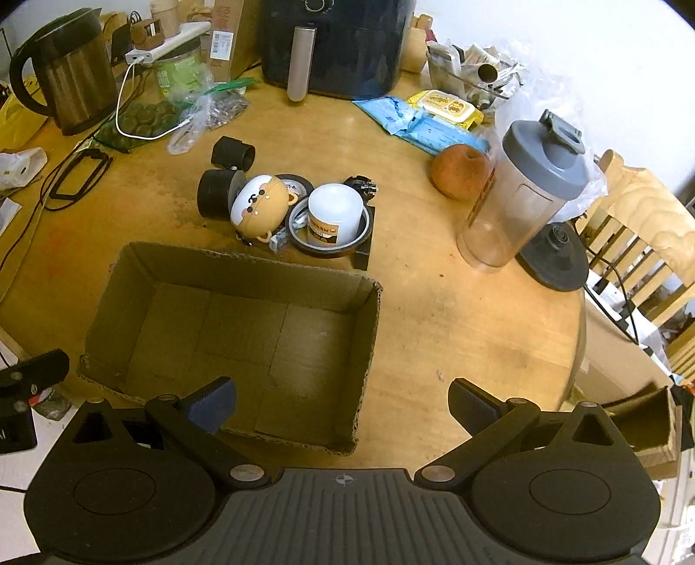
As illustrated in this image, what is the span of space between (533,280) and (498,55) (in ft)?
1.694

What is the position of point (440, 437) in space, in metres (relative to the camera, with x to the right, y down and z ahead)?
(0.093, 0.129, 0.283)

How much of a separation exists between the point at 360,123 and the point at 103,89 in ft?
1.784

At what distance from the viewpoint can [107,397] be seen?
25.6 centimetres

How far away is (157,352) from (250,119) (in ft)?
1.295

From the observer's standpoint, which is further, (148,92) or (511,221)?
(148,92)

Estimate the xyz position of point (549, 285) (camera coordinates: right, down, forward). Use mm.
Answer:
(273, -21, 369)

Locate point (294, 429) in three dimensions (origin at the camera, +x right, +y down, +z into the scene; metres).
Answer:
(-0.043, 0.112, 0.269)

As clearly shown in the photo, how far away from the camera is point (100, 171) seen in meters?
0.385

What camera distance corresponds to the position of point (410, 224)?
1.287ft

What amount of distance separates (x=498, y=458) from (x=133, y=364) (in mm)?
321

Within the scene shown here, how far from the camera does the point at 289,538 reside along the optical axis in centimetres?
4.0

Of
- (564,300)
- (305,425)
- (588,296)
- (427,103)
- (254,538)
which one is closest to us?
(254,538)

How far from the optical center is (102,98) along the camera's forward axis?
43.3 centimetres

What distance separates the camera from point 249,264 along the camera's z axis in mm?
262

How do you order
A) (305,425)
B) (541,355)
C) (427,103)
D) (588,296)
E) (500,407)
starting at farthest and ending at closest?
(427,103)
(588,296)
(541,355)
(305,425)
(500,407)

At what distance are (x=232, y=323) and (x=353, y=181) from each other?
0.222 metres

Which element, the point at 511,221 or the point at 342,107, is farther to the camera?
the point at 342,107

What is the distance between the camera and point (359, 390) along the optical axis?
0.218 m

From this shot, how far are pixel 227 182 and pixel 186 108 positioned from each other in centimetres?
26.2

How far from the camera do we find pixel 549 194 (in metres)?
0.237

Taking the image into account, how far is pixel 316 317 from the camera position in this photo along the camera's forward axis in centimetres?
31.6

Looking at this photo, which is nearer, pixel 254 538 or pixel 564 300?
pixel 254 538
